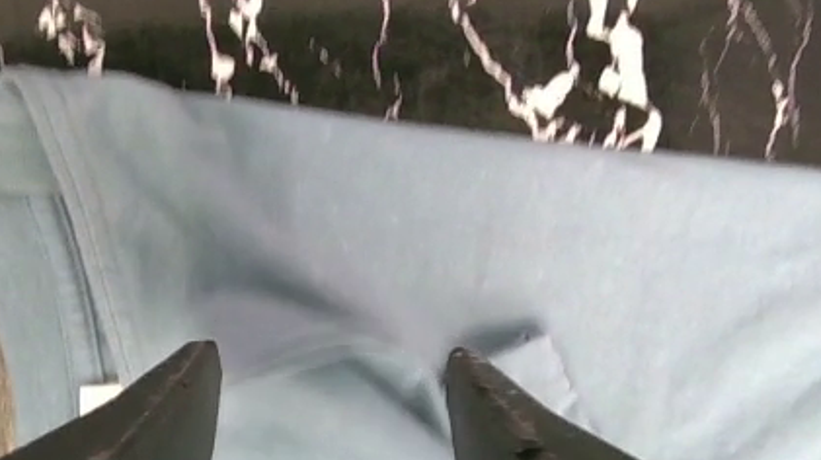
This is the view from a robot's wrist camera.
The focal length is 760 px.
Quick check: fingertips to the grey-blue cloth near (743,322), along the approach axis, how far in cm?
Estimated 8.8 cm.
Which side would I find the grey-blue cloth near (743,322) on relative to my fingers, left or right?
Should be right.
